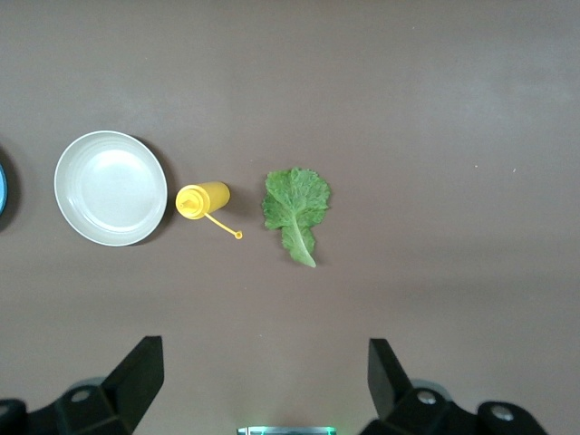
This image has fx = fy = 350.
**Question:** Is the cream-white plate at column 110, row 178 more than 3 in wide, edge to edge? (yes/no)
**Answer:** Yes

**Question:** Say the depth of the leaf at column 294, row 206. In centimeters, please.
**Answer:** Roughly 59.4 cm

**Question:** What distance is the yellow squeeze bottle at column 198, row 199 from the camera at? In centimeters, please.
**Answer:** Roughly 47.3 cm

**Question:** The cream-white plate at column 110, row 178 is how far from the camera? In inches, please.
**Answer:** Roughly 24.3 in

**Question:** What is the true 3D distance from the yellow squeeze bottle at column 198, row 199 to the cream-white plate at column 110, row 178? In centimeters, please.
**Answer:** Roughly 24.7 cm

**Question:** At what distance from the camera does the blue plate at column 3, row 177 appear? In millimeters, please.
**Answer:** Roughly 612 mm

